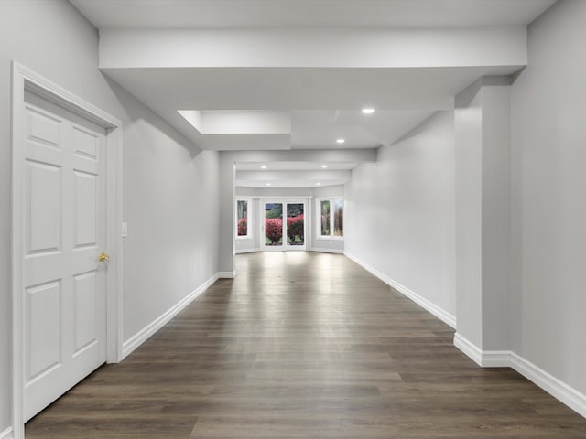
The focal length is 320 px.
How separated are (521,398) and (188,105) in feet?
11.9

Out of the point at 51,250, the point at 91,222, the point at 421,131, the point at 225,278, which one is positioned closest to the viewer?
the point at 51,250

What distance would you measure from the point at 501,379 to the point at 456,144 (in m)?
1.96

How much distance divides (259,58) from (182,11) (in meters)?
0.59

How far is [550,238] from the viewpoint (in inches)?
85.7

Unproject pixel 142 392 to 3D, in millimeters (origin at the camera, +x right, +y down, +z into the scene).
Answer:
(-1044, 1203, 2221)

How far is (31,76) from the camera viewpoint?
1783 mm

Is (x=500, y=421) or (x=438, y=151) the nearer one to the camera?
(x=500, y=421)

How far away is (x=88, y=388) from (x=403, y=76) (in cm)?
333

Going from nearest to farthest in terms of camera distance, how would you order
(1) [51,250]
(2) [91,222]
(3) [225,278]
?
(1) [51,250] → (2) [91,222] → (3) [225,278]

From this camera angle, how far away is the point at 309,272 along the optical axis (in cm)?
733

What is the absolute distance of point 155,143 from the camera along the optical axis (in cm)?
344

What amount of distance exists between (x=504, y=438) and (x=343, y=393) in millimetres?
918

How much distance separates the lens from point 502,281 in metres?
2.56

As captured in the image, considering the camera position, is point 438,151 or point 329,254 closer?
point 438,151

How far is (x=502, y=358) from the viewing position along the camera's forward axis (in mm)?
2564

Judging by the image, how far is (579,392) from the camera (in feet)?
6.44

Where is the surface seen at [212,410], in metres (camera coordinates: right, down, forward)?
(-0.50, 1.20, 2.01)

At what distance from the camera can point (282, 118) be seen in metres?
4.41

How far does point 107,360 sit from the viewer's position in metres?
2.66

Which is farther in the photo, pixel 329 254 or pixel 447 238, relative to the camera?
pixel 329 254

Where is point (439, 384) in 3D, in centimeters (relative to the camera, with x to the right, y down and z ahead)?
(105, 119, 231)

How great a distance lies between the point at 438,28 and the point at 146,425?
10.9ft
